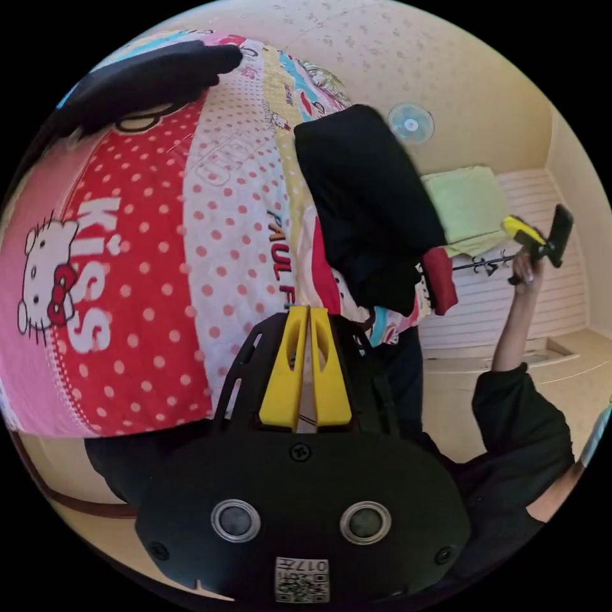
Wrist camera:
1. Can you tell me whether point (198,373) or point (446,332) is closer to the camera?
Point (198,373).
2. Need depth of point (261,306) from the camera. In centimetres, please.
15.6 cm.
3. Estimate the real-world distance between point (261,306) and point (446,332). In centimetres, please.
248.4 cm.
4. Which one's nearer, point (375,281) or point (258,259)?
Point (258,259).
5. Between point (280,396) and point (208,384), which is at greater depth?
Point (208,384).
